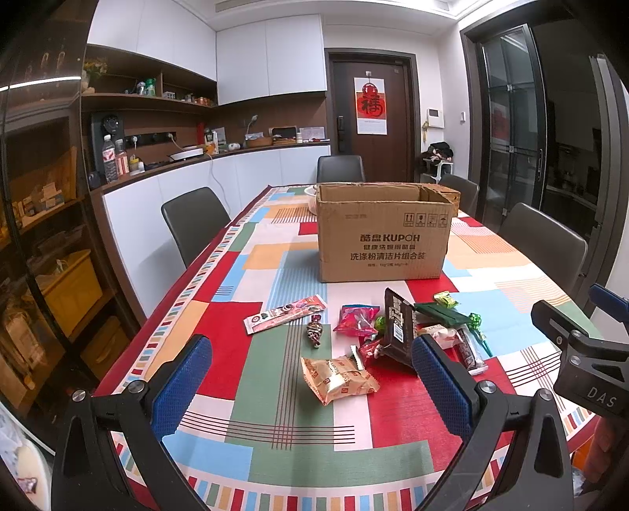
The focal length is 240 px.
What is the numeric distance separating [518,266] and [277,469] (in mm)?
627

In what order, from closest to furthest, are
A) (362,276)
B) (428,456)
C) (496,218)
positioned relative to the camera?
1. (428,456)
2. (362,276)
3. (496,218)

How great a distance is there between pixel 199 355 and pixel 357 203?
12.34 inches

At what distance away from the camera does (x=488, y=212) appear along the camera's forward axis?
5.477 feet

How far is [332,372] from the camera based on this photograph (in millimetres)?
219

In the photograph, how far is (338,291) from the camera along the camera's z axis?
0.411m

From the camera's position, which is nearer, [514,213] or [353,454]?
[353,454]

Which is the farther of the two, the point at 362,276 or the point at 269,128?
the point at 269,128

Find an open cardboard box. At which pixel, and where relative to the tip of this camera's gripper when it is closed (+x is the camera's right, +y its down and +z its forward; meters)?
(383, 244), offset (0.118, -0.073, 0.255)

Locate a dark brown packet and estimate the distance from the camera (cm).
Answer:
(397, 326), 27.8 cm

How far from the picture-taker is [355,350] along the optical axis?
0.908ft

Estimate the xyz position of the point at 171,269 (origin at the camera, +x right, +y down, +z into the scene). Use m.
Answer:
(-0.751, 0.013, 1.143)

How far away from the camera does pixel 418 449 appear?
6.55 inches

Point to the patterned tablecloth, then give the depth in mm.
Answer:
(274, 444), 188 mm

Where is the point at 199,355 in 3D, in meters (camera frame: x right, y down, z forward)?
(-0.050, 0.040, 0.095)

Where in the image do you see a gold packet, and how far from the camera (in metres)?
[337, 378], 0.215 metres

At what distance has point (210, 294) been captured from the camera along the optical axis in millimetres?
423

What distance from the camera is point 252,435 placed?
0.643 feet

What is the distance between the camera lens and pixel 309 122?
2087mm

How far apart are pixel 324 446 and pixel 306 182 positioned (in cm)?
215.5

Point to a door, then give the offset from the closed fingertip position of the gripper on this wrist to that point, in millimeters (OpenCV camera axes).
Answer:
[390,149], offset (869, -1341, 2223)

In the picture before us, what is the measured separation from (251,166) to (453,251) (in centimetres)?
200.1

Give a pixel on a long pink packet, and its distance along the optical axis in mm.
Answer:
(284, 313), 352 mm
